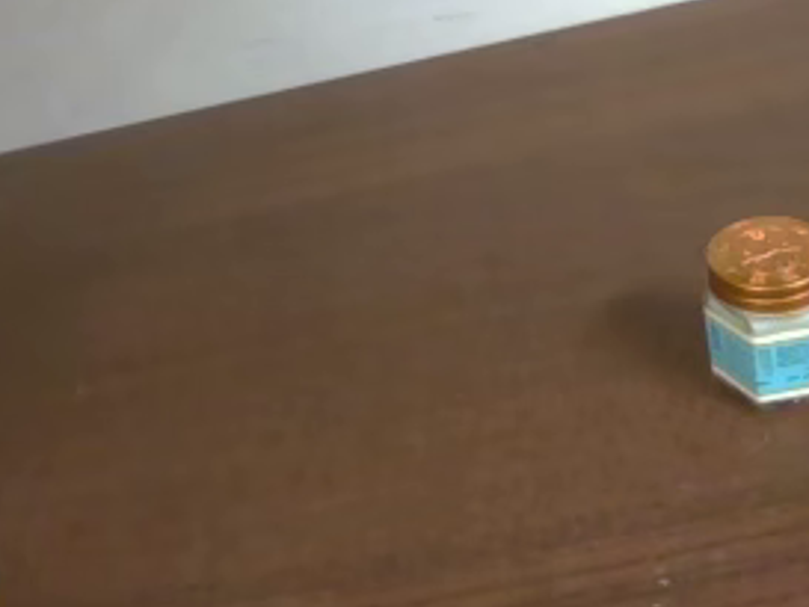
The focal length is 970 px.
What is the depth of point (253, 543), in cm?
32.0
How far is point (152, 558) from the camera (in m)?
0.324
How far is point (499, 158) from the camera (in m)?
0.500
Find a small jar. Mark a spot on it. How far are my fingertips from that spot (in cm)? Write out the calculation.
Where the fingertips would meet: at (450, 512), depth ≈ 9.5 cm
Small jar: at (774, 327), depth ≈ 29.9 cm
Forward = object depth − fingertip depth = 29.9 − 9.5 = 20.4 cm
Right of the fingertips ≈ 9.9 cm
Down from the fingertips ≈ 1.5 cm
Straight-line distance = √(forward² + right² + down²) = √(20.4² + 9.9² + 1.5²) = 22.7 cm
